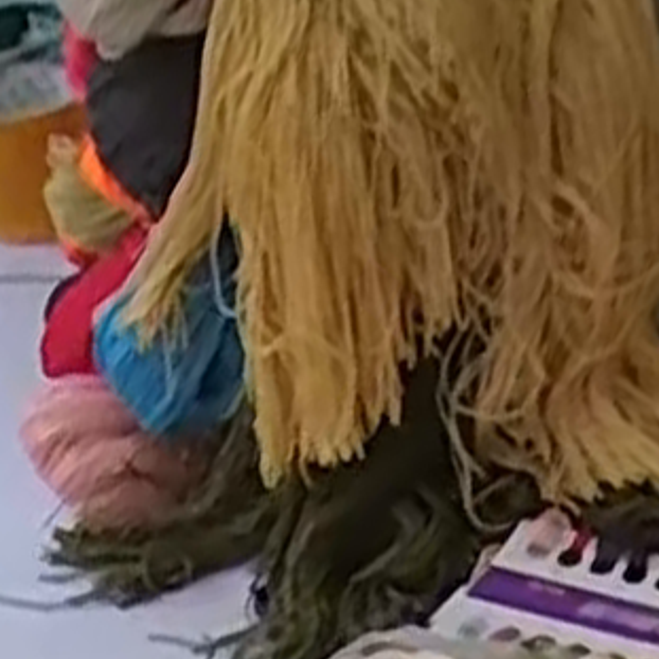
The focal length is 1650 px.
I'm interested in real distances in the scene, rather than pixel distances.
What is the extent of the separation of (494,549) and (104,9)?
0.886 ft

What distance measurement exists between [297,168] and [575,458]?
0.542 ft

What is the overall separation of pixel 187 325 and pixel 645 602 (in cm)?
22.6

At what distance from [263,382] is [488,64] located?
0.16 metres

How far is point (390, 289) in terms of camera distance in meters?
0.65

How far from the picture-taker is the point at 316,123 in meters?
0.64

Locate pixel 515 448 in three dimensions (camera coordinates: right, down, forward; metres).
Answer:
(0.077, 0.049, 0.677)

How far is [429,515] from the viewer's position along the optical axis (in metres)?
0.68

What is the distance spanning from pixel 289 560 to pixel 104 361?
122 mm

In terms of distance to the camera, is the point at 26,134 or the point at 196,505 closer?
the point at 196,505

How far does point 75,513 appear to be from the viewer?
2.408 ft

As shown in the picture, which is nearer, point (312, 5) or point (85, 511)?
point (312, 5)

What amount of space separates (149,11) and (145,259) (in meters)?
0.10

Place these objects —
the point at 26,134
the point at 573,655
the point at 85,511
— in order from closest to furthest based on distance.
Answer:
the point at 573,655 < the point at 85,511 < the point at 26,134

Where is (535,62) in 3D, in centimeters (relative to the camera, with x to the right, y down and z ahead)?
(8.2, -10.6, 66.0)

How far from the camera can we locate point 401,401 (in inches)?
26.08

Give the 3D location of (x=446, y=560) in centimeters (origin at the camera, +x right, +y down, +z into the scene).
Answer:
(4.7, 9.4, 66.2)

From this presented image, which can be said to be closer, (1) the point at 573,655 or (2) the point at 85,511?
(1) the point at 573,655

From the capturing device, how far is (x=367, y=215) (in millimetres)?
642

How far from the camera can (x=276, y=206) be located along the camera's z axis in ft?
2.13

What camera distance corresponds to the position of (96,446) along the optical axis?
734 mm

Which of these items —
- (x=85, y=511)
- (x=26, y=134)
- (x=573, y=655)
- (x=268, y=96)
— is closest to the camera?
(x=573, y=655)

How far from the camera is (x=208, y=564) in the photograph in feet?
2.28
